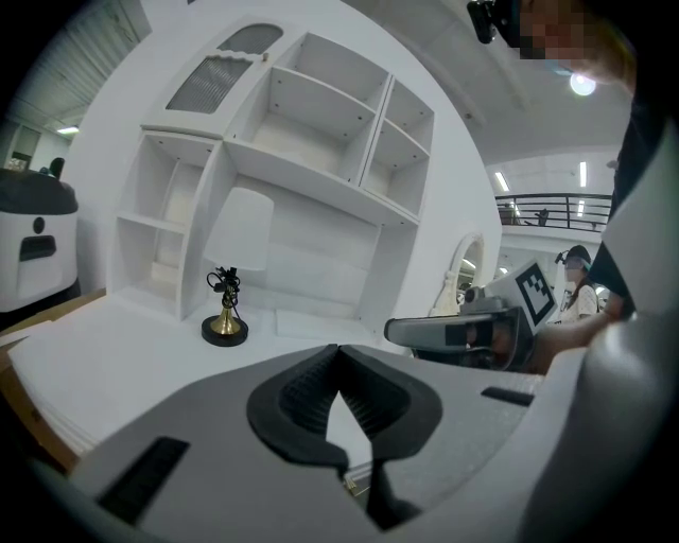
Depth to pixel <303, 232>, please. [millimetres]
=> Relative to the camera, pixel <303, 232> sits at a depth of 663 millimetres.
Of pixel <361, 178> and pixel <210, 244>, which is a longer way from the camera?
=> Of pixel <361, 178> and pixel <210, 244>, the one sitting further away is pixel <361, 178>.
Is pixel <271, 260> or is pixel <359, 202> the farther one from the camera?
=> Depth comparison of pixel <271, 260> and pixel <359, 202>: the farther is pixel <271, 260>.
Estimate the distance that separates pixel <303, 232> and pixel <366, 123>. [millimetres]
=> As the crow flies, pixel <303, 232> to pixel <366, 123> is 511 millimetres.
need distance pixel <271, 260> to pixel <361, 178>
[millimetres]
=> Taking depth into account, pixel <271, 260> and pixel <361, 178> are 463 millimetres apart.
Estimate the distance from the camera to pixel <370, 277>. [millimetres]
=> Pixel <370, 277> sits 782 millimetres from the camera.
